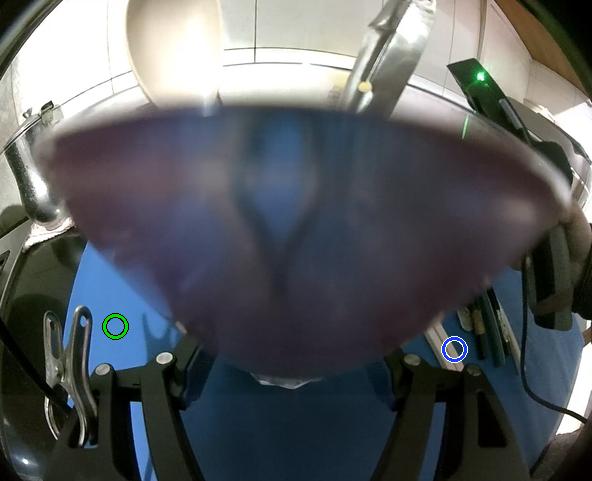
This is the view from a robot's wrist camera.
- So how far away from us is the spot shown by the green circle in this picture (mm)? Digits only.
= 113
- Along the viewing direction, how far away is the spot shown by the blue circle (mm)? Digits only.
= 113
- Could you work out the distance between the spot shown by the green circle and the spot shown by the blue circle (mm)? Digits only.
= 234
